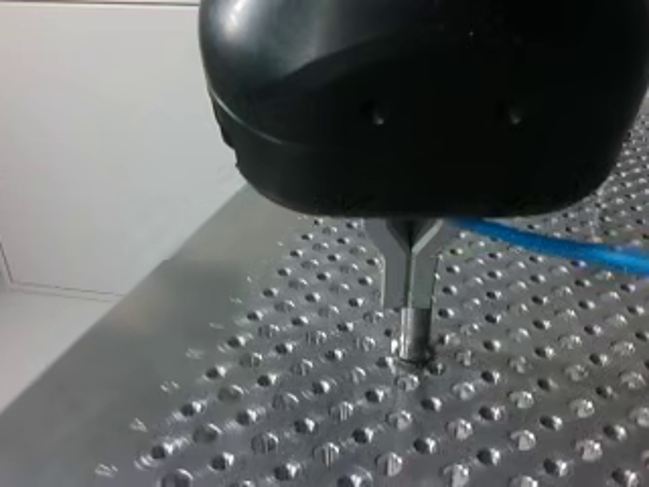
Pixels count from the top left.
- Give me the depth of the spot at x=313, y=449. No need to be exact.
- 194 mm
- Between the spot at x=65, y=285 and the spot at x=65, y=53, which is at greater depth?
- the spot at x=65, y=285
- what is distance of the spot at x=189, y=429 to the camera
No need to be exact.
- 204 mm
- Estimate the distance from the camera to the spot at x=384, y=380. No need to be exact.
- 223 mm
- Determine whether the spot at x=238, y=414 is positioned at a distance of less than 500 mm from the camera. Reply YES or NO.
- YES
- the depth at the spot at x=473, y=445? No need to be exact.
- 192 mm
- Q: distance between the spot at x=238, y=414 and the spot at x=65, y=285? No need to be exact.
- 1488 mm
